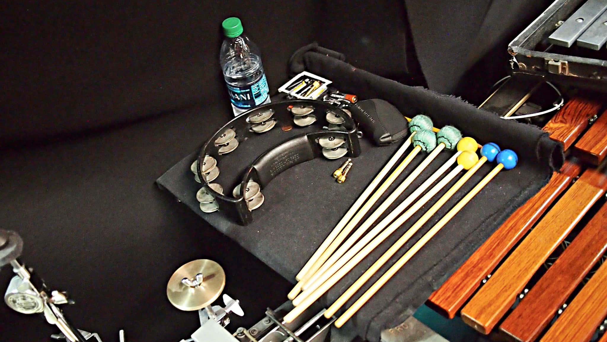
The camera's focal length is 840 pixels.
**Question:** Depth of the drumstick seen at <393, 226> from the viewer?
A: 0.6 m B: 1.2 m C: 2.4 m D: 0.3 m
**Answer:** B

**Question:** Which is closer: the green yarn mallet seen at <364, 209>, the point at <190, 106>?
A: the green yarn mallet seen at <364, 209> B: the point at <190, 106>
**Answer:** A

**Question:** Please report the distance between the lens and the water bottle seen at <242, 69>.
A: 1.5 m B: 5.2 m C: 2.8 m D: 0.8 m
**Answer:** A

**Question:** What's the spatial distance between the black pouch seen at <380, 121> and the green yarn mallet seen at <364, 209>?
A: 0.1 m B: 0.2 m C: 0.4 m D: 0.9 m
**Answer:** B

